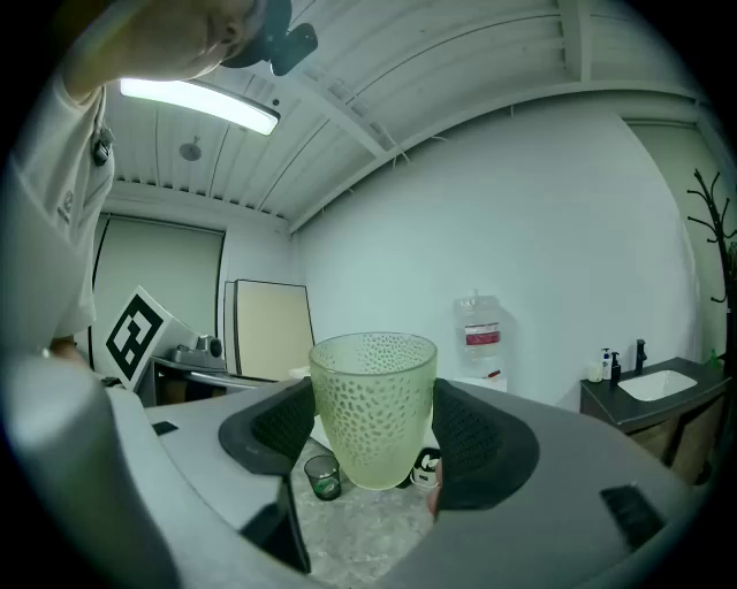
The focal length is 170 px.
- distance between the pale green dimpled cup at (372, 403) and the spot at pixel (225, 334) (m): 2.3
- distance between the spot at pixel (237, 170) and the spot at pixel (263, 211) (m): 0.8
- distance between the spot at pixel (266, 163) and the spot at pixel (221, 223) (m): 1.1
